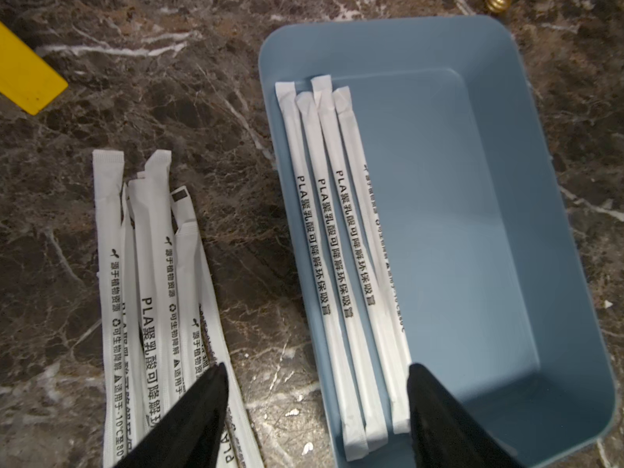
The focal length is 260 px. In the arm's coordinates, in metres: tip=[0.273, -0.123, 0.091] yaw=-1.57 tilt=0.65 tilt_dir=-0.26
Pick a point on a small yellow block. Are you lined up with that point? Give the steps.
Small yellow block: pixel (9, 72)
Where the gripper would land if it went straight down: (288, 327)
Gap right in the image ≈ -0.166 m
Gap up in the image ≈ 0.145 m
Image right, in the arm's axes = (cos(yaw), sin(yaw)) = (cos(-1.57), sin(-1.57)) = (0.001, -1.000)
Image up, in the arm's axes = (-sin(yaw), cos(yaw)) = (1.000, 0.001)
Move = gap right × image right + gap up × image up = -0.166 × (0.001, -1.000) + 0.145 × (1.000, 0.001) = (0.145, 0.166) m
Goal = tip + move = (0.273, -0.123) + (0.145, 0.166) = (0.418, 0.043) m
Length of the move = √(0.145² + 0.166²) = 0.220 m
Lined up (within 0.02 m)? 0.220 ≥ 0.02, so no
